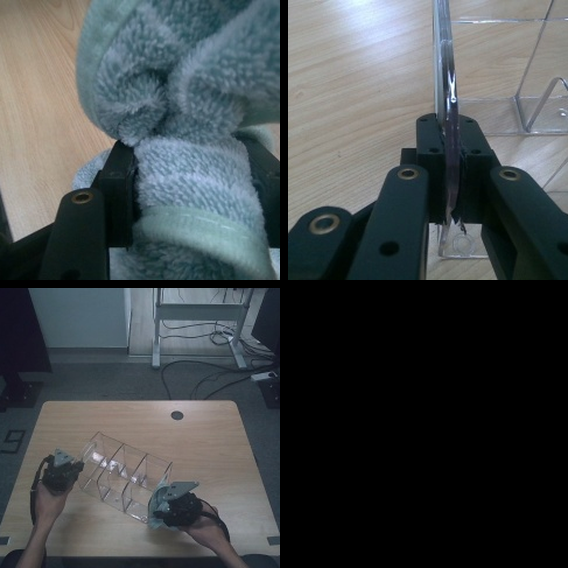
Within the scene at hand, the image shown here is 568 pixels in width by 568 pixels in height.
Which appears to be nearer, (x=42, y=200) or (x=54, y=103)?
(x=42, y=200)

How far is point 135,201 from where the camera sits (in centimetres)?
7.9

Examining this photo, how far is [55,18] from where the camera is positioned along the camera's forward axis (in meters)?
0.265

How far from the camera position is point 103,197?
71 millimetres

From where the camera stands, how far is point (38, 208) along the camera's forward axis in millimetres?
180

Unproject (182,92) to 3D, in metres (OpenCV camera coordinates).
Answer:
(0.013, -0.014, 0.073)

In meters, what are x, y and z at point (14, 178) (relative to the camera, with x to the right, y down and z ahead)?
(-0.090, 0.027, 0.191)

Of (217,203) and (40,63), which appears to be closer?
(217,203)

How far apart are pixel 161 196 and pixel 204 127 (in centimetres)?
2.5

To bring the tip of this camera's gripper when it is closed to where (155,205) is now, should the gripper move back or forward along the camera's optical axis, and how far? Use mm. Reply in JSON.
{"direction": "back", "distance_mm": 37}

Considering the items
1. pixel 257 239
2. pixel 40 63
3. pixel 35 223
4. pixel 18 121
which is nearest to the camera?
pixel 257 239

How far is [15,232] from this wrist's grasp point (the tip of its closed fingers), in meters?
0.130

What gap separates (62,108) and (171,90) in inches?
6.21

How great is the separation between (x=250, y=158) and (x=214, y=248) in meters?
0.035

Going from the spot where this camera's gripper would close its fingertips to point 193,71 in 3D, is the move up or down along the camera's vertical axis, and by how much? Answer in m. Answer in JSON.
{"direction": "up", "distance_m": 0.025}

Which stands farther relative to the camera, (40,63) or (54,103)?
(40,63)

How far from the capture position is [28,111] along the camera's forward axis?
216 millimetres

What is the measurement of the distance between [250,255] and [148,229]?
27 millimetres

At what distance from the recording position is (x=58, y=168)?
19.2cm

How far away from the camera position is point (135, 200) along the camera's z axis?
7.9 cm

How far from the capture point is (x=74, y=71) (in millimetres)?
232

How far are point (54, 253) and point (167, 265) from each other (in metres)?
0.031

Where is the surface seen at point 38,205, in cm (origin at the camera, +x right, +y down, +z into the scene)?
(-6.9, 4.5, 18.0)

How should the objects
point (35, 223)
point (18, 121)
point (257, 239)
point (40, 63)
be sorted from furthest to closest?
point (40, 63), point (18, 121), point (35, 223), point (257, 239)

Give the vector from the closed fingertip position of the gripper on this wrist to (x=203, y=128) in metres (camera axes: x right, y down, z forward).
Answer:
(0.001, -0.010, -0.034)

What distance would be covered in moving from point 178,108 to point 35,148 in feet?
0.502

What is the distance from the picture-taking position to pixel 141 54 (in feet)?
0.222
